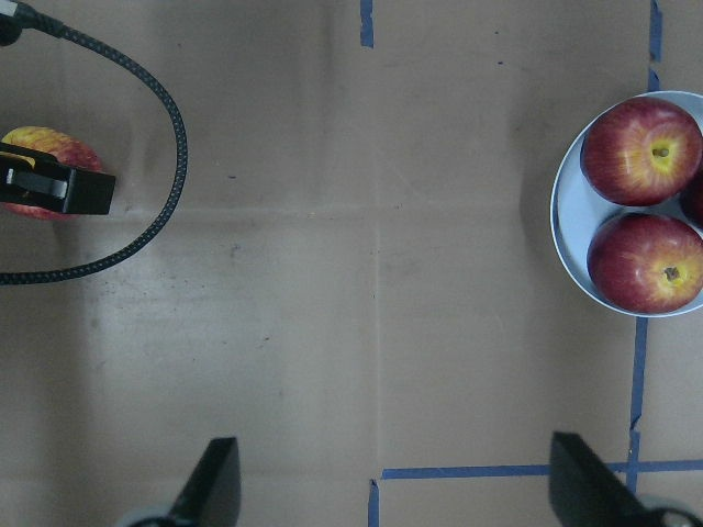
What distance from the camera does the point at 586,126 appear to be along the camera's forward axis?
0.425m

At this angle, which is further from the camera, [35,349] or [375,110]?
[35,349]

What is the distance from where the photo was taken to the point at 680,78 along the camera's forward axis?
421 millimetres

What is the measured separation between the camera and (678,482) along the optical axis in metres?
0.469

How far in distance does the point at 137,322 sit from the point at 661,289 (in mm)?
422

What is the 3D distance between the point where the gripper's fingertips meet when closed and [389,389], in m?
0.302

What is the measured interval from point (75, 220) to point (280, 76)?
0.213m

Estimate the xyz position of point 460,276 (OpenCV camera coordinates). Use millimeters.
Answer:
(93, 11, 443)

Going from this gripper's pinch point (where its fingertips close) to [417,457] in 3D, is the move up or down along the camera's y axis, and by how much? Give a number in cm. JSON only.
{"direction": "down", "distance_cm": 11.9}

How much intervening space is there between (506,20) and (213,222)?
0.964 ft

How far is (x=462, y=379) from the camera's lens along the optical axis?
45.5cm

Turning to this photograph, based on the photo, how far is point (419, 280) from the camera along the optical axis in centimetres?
44.3

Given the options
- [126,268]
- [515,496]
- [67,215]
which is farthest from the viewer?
[515,496]

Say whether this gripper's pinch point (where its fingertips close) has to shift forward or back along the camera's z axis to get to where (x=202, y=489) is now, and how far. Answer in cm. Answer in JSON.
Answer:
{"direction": "back", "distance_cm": 4.4}

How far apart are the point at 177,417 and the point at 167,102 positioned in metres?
0.274

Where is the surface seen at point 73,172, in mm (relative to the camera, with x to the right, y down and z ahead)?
(-169, -55, 308)

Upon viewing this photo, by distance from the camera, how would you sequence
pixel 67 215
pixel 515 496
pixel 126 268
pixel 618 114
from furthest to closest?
pixel 515 496 > pixel 126 268 > pixel 67 215 > pixel 618 114

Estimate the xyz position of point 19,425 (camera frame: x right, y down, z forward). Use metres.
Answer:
(-0.303, 0.147, 0.460)

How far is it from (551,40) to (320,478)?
428 mm

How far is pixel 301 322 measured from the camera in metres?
0.448

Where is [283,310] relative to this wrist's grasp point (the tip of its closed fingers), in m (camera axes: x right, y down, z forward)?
(-0.073, -0.017, 0.286)

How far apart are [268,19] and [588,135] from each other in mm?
269

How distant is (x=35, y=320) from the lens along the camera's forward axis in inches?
17.59

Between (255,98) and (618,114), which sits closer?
(618,114)

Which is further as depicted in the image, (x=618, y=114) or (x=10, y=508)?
(x=10, y=508)

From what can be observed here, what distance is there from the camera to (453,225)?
0.437 metres

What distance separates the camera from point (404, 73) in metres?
0.420
